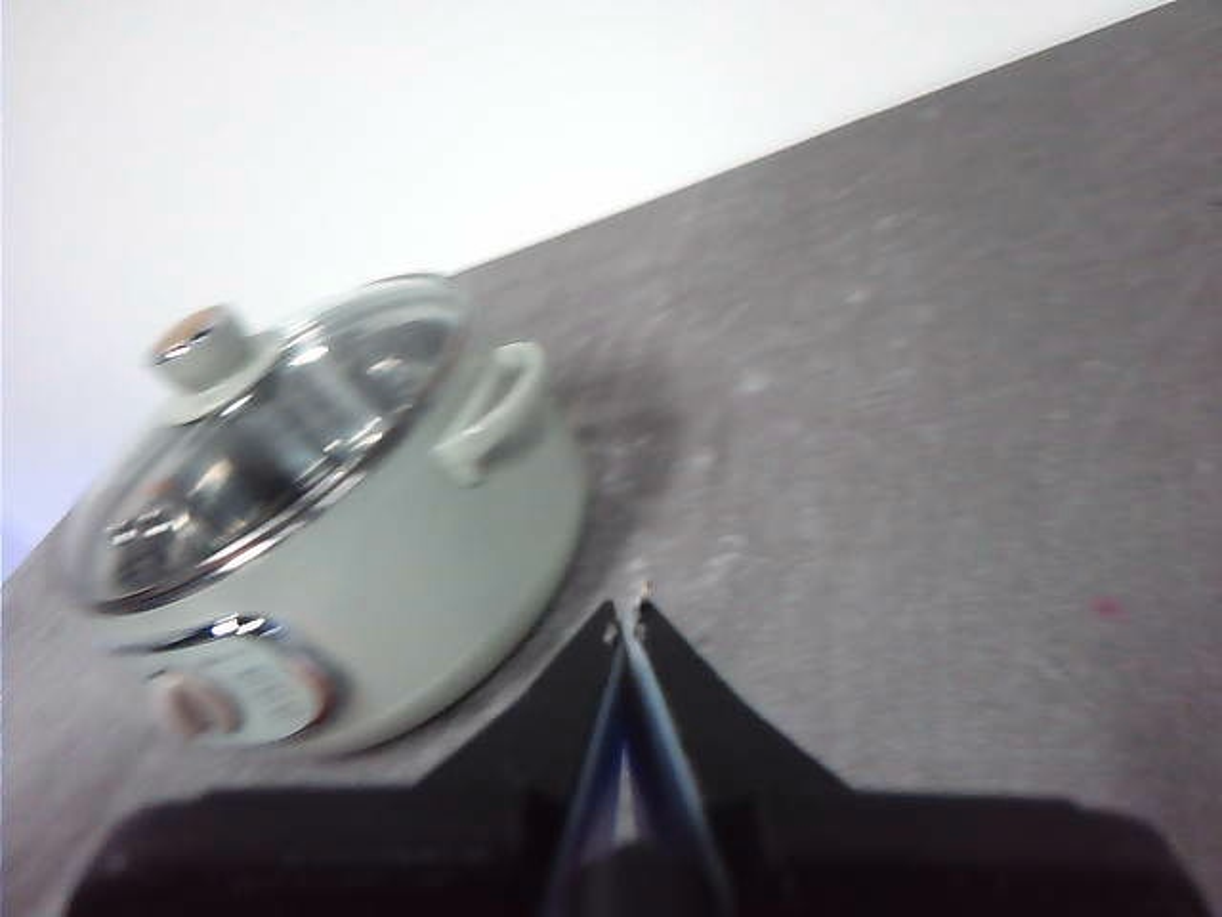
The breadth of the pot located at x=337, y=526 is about 25.6 cm.
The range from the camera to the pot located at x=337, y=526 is 34.1 cm.
